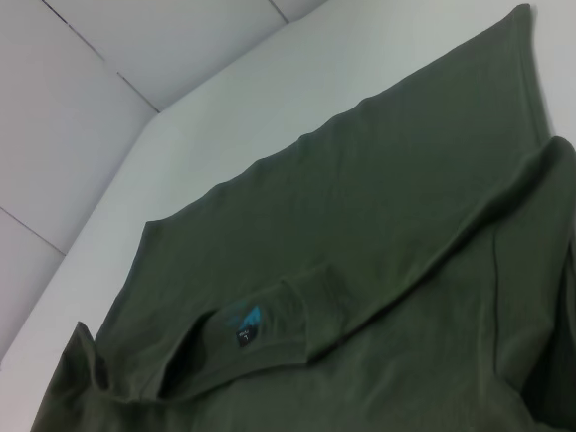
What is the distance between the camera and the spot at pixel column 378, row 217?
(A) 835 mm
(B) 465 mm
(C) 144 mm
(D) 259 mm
(B) 465 mm

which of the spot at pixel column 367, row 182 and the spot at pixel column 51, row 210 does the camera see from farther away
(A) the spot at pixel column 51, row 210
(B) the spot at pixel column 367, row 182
(A) the spot at pixel column 51, row 210

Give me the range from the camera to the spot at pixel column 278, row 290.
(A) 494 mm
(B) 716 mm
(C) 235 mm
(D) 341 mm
(A) 494 mm

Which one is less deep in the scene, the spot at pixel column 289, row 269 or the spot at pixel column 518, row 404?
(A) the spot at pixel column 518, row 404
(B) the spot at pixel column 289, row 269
(A) the spot at pixel column 518, row 404

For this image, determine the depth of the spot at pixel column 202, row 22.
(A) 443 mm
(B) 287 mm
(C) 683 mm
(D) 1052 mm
(D) 1052 mm

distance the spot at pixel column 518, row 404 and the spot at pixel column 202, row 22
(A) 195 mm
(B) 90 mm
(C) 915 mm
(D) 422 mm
(C) 915 mm

